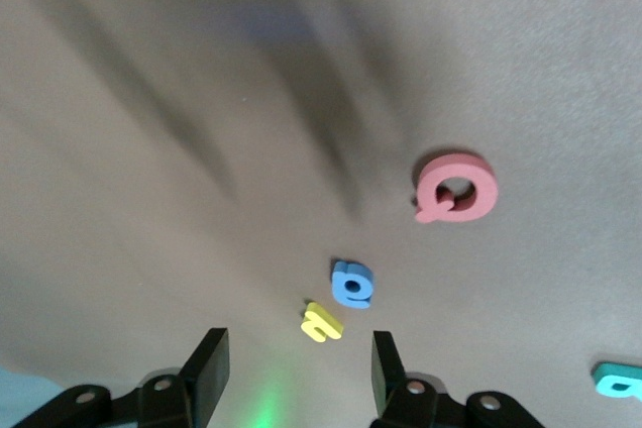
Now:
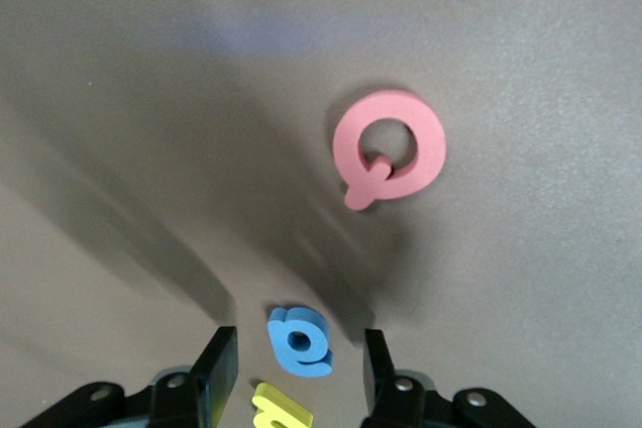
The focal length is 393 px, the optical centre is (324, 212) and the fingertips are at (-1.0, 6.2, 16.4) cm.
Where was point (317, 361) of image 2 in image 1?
[361, 300]
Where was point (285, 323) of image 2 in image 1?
[346, 274]
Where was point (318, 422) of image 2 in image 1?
[348, 332]
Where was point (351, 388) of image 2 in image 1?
[378, 317]
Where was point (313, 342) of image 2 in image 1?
[362, 288]
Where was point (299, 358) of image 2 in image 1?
[348, 296]
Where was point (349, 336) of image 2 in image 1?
[390, 290]
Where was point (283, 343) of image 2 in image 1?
[340, 285]
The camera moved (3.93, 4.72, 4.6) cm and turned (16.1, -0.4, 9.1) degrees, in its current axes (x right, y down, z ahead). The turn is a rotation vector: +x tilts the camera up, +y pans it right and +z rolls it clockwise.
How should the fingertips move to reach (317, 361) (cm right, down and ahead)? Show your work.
Match in image 1: (361, 300)
Lens distortion: small
Corrected for the turn = (361, 300) rotated by (-16.1, 0.4, -9.1) degrees = (392, 419)
Shift in x = 392 - 317 = 75 px
Pixels from centre = 392 - 324 = 68 px
Depth = (focal length * move right - pixels from centre * move ahead) / shift = (393 * 3.93 - 68 * 4.6) / 75 = (1544.49 - 312.8) / 75 = 1231.69 / 75 = 16.4 cm
Right of the camera = (x - centre x) * depth / focal length = (317 - 324) * 16.4 / 393 = -0.3 cm
Down from the camera = (y - centre y) * depth / focal length = (361 - 212) * 16.4 / 393 = 6.2 cm
From the fingertips = (right, down, depth) - fingertips = (-0.3, 6.2, 16.4) - (-1.0, 6.2, 16.4) = (0.7, 0.0, 0.0) cm
Between the fingers? yes
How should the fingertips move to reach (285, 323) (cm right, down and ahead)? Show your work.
Match in image 1: (346, 274)
Lens distortion: small
Corrected for the turn = (346, 274) rotated by (-16.1, 0.4, -9.1) degrees = (371, 390)
Shift in x = 371 - 285 = 86 px
Pixels from centre = 371 - 324 = 47 px
Depth = (focal length * move right - pixels from centre * move ahead) / shift = (393 * 3.93 - 47 * 4.6) / 86 = (1544.49 - 216.2) / 86 = 1328.29 / 86 = 15.4 cm
Right of the camera = (x - centre x) * depth / focal length = (285 - 324) * 15.4 / 393 = -1.5 cm
Down from the camera = (y - centre y) * depth / focal length = (323 - 212) * 15.4 / 393 = 4.3 cm
From the fingertips = (right, down, depth) - fingertips = (-1.5, 4.3, 15.4) - (-1.0, 6.2, 16.4) = (-0.5, -1.9, -1.0) cm
Between the fingers? no
